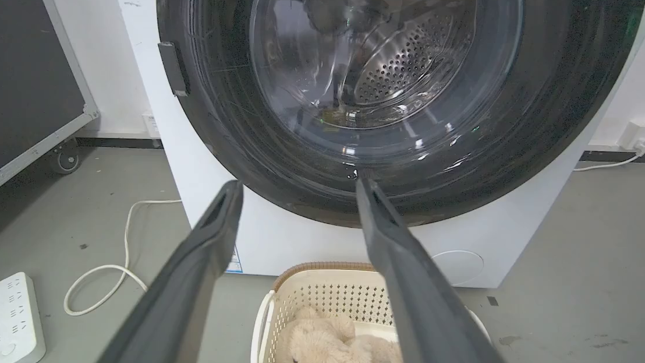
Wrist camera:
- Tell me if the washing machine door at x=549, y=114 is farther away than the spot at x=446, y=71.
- no
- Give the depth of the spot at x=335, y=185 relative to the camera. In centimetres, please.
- 40.5 cm
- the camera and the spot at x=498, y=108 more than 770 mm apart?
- no
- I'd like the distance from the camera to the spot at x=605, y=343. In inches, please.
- 20.9 in
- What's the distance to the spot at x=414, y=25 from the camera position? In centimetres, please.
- 34.9 cm
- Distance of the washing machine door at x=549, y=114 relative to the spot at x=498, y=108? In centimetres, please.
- 5.2 cm
